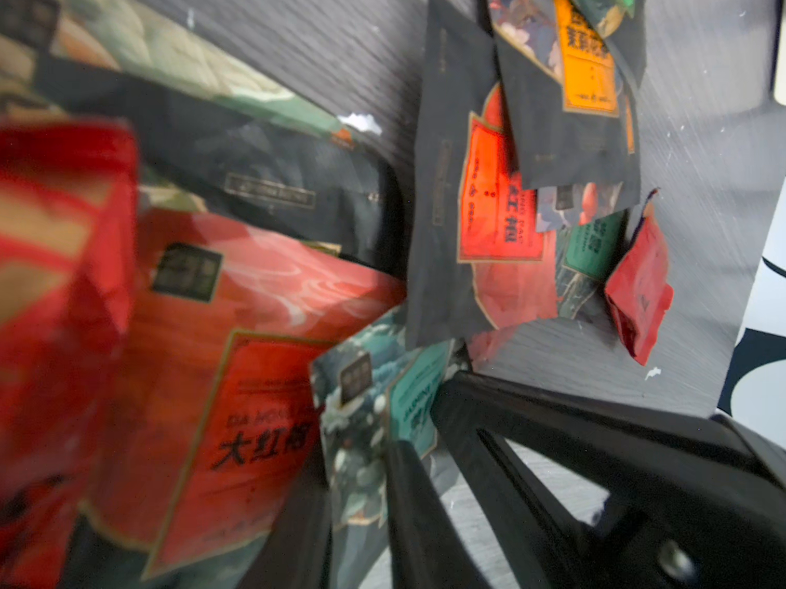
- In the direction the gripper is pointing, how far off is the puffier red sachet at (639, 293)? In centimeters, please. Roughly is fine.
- 10 cm
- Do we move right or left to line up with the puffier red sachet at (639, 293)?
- right
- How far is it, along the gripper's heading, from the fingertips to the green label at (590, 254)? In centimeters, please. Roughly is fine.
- 9 cm
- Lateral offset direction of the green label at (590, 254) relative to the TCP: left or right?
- right
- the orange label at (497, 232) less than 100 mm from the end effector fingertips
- yes
